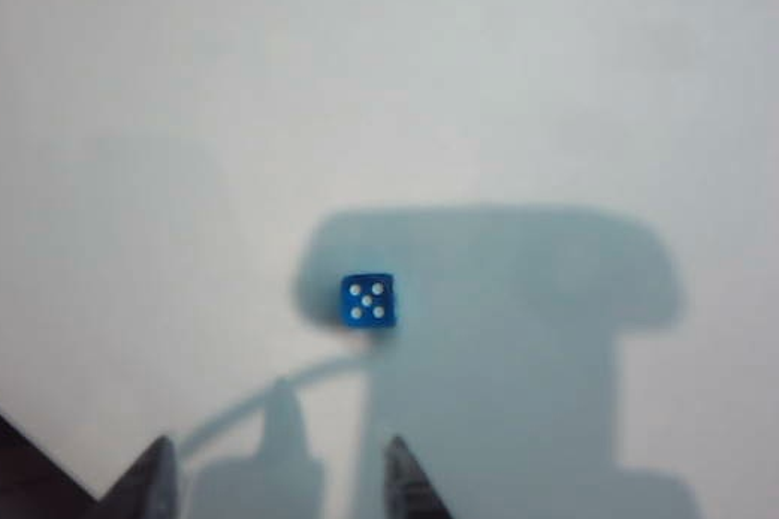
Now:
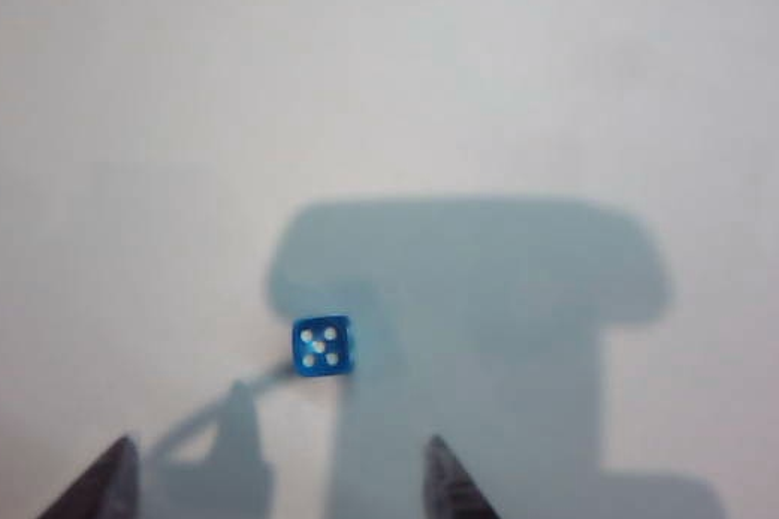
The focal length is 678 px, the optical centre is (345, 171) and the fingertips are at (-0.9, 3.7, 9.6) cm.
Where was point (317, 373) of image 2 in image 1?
[364, 324]
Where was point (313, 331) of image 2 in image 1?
[361, 285]
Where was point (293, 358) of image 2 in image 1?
[341, 311]
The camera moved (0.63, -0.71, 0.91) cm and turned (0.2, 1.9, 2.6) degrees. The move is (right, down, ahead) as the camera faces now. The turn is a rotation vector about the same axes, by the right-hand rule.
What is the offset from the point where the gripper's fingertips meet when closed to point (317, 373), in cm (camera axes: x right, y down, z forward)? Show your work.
Same point in image 1: (364, 324)
Lens distortion: small
With the camera's turn undone = (364, 324) rotated by (-0.2, -1.9, -2.6) degrees = (349, 326)
Shift in y = 326 - 373 = -47 px
Pixels from centre = 326 - 171 = 155 px
Depth = (focal length * move down - pixels from centre * move ahead) / shift = (678 * (-0.71) - 155 * 0.91) / (-47) = (-481.38 - 141.05) / (-47) = -622.43 / (-47) = 13.2 cm
Right of the camera = (x - centre x) * depth / focal length = (317 - 345) * 13.2 / 678 = -0.5 cm
Down from the camera = (y - centre y) * depth / focal length = (373 - 171) * 13.2 / 678 = 3.9 cm
Offset = (right, down, depth) - fingertips = (-0.5, 3.9, 13.2) - (-0.9, 3.7, 9.6) = (0.4, 0.2, 3.6) cm
Between the fingers? no
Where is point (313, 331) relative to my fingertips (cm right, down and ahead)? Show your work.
Same point in image 1: (361, 285)
Lens distortion: small
With the camera's turn undone = (361, 285) rotated by (-0.2, -1.9, -2.6) degrees = (344, 287)
Shift in y = 287 - 331 = -44 px
Pixels from centre = 287 - 171 = 116 px
Depth = (focal length * move down - pixels from centre * move ahead) / shift = (678 * (-0.71) - 116 * 0.91) / (-44) = (-481.38 - 105.56) / (-44) = -586.94 / (-44) = 13.3 cm
Right of the camera = (x - centre x) * depth / focal length = (313 - 345) * 13.3 / 678 = -0.6 cm
Down from the camera = (y - centre y) * depth / focal length = (331 - 171) * 13.3 / 678 = 3.1 cm
Offset = (right, down, depth) - fingertips = (-0.6, 3.1, 13.3) - (-0.9, 3.7, 9.6) = (0.3, -0.6, 3.7) cm
Between the fingers? no
